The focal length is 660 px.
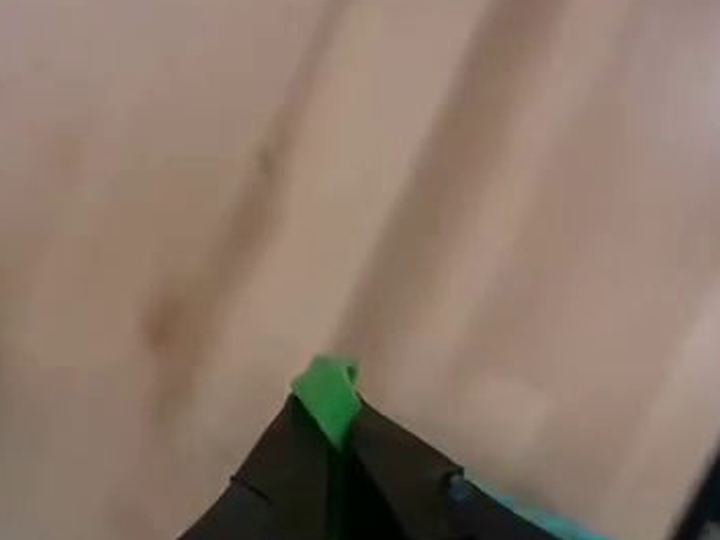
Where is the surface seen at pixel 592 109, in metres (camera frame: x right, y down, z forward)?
(0.078, -0.055, 0.246)

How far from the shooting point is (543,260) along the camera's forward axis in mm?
249

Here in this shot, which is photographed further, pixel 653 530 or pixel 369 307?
pixel 653 530

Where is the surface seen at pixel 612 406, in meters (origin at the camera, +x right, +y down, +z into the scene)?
(0.098, 0.054, 0.276)

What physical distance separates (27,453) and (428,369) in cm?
13.6

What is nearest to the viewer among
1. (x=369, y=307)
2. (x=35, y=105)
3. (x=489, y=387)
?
(x=35, y=105)

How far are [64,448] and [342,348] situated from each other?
9.5 cm

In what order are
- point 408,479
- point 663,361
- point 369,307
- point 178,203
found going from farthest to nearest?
point 663,361, point 369,307, point 178,203, point 408,479

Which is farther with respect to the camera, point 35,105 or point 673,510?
point 673,510

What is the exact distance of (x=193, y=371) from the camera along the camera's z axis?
0.202 meters

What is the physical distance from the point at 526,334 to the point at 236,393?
110mm

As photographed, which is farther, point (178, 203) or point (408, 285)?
point (408, 285)

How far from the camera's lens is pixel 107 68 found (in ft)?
0.582

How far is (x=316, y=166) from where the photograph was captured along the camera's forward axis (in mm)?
207

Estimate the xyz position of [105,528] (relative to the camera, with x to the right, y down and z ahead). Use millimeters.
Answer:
(-82, 83, 199)

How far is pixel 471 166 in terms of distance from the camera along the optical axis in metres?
0.230

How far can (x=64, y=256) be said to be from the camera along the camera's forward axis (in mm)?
180

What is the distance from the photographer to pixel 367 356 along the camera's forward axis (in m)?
0.227

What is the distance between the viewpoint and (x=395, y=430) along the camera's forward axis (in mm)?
89

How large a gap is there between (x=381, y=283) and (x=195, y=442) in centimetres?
8.1

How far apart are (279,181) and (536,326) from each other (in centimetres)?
11.2

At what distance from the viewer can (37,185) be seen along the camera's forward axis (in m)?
0.174
